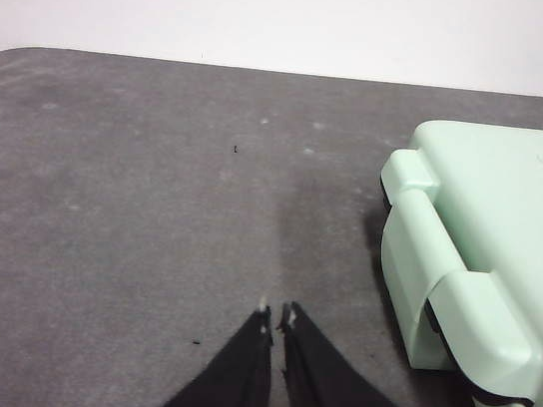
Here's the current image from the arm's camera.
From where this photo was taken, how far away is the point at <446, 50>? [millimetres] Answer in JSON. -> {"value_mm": 674}
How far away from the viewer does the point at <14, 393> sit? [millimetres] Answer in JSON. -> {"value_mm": 218}
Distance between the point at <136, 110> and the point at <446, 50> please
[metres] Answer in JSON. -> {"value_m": 0.458}
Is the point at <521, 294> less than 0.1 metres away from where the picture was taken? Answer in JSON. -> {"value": false}
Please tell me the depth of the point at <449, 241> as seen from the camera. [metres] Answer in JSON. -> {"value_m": 0.233}
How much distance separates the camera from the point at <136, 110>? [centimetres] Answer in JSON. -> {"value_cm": 51.2}
